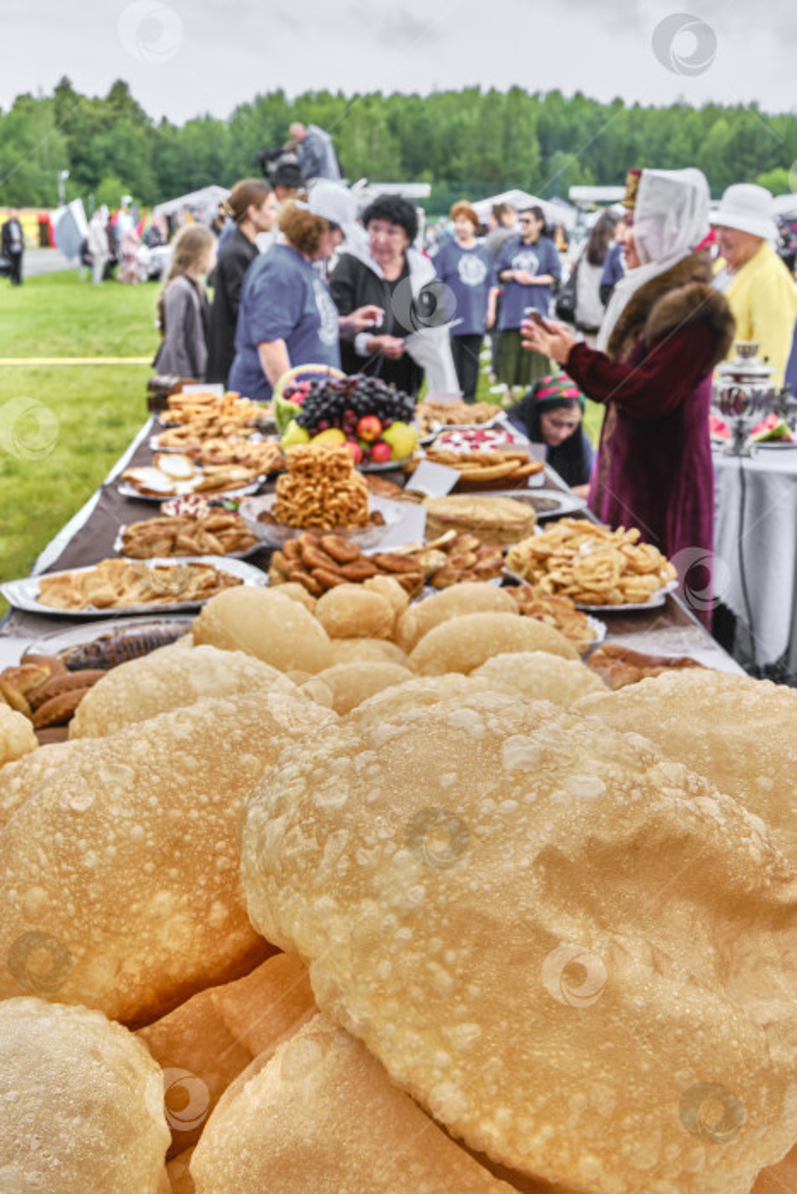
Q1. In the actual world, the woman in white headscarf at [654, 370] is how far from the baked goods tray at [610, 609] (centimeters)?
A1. 132.7 cm

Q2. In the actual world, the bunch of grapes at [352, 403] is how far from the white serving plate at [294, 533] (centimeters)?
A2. 92.1 cm

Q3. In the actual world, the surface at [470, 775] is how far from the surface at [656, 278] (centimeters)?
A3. 283.3 cm

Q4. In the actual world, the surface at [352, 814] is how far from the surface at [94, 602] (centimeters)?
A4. 138.4 cm

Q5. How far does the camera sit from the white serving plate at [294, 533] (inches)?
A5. 128.2 in

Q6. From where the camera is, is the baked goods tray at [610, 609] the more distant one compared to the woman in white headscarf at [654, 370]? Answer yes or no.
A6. No

